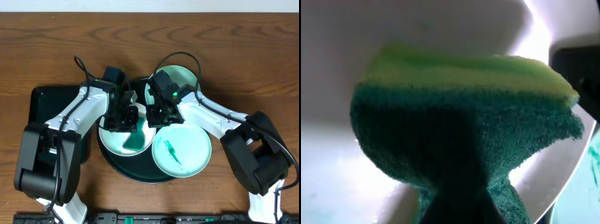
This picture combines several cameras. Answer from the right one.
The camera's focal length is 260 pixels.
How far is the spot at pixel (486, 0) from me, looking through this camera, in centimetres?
9.0 cm.
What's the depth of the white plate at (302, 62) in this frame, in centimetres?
It's roughly 8.4 cm from the lens.
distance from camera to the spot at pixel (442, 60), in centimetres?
7.9 cm, roughly.
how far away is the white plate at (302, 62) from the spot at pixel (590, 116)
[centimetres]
Roughly 11.0 cm.
